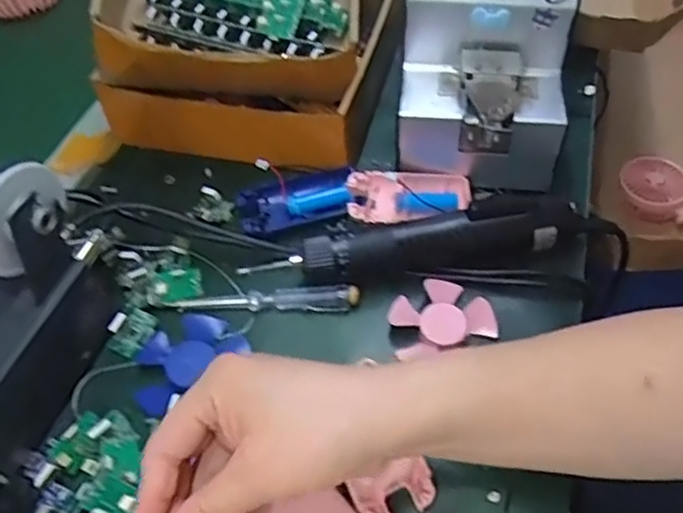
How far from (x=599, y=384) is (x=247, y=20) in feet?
1.279

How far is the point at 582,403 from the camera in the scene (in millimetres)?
342

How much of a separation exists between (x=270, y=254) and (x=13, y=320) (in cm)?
16.5

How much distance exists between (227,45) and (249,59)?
0.197 feet

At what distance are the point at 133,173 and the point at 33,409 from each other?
20.0cm

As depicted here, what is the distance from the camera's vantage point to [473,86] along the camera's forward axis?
0.460m

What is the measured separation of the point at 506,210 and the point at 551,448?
16.8 centimetres

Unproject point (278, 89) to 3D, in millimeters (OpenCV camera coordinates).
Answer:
(-51, -136, 530)

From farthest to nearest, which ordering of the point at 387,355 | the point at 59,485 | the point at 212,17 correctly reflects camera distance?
the point at 212,17 → the point at 387,355 → the point at 59,485

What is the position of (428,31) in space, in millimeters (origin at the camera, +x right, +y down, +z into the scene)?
(65, -166, 467)

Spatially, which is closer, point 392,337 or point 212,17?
point 392,337

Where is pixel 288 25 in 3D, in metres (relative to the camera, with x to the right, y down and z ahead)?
(-0.042, -0.189, 0.527)

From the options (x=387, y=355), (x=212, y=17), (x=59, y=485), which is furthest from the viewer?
(x=212, y=17)

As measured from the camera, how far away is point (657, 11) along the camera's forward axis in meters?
1.232

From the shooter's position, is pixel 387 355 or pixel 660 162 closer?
pixel 387 355

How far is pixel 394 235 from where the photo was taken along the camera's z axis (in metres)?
0.449

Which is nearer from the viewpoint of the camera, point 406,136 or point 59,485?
point 59,485

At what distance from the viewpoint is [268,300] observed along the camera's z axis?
0.466m

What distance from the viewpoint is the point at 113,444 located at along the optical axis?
1.352 ft

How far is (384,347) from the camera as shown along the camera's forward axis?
455 millimetres

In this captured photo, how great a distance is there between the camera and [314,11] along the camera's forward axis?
54.1 cm

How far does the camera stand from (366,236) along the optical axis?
1.470ft

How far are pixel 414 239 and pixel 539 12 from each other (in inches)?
7.24
